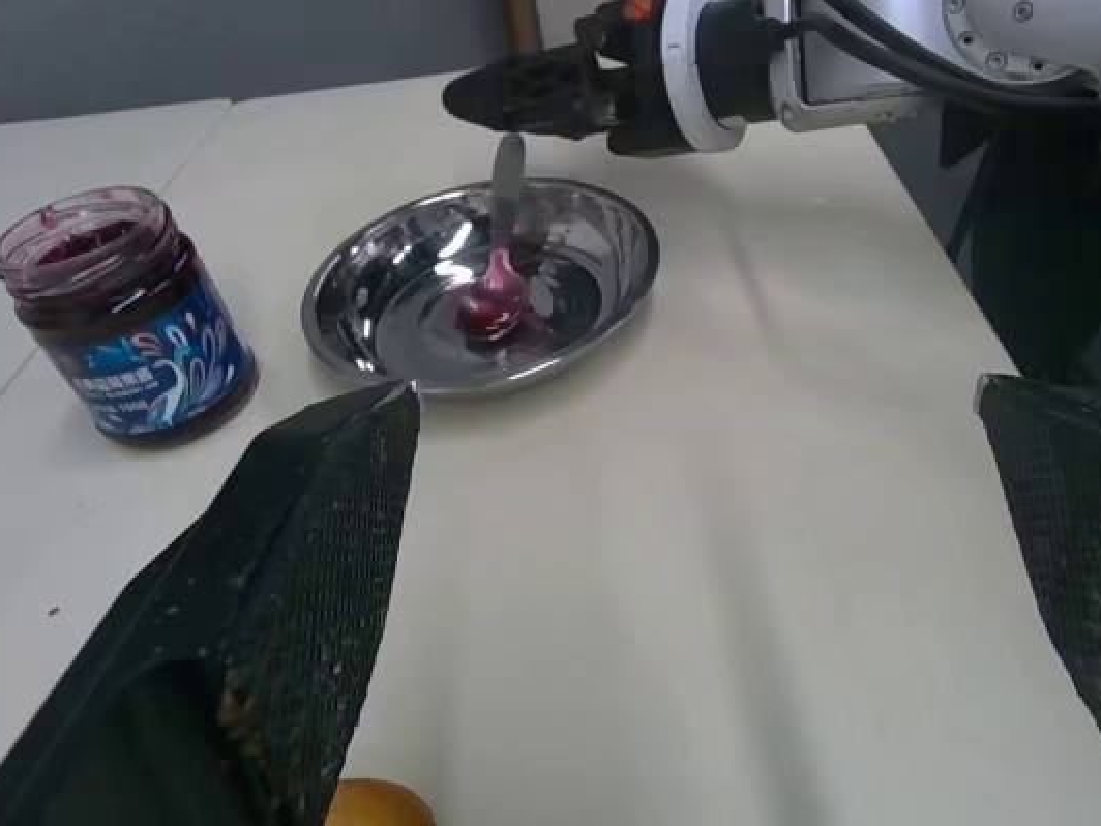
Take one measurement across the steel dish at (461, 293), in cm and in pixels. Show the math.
Physical span ≈ 13.5 cm
Endpoints: (306, 333), (659, 244)
Apparent span = √((659 − 306)² + (333 − 244)²) = 364 px
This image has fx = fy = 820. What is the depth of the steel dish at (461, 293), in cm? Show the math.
Depth = focal length × physical span ÷ apparent span = 820 × 13.5 ÷ 364 = 30.4 cm
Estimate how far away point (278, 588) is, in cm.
6.2
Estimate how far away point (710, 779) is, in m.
0.19
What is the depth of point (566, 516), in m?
0.25
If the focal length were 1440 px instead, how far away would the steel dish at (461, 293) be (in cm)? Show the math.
Depth = focal length × physical span ÷ apparent span = 1440 × 13.5 ÷ 364 = 53.4 cm
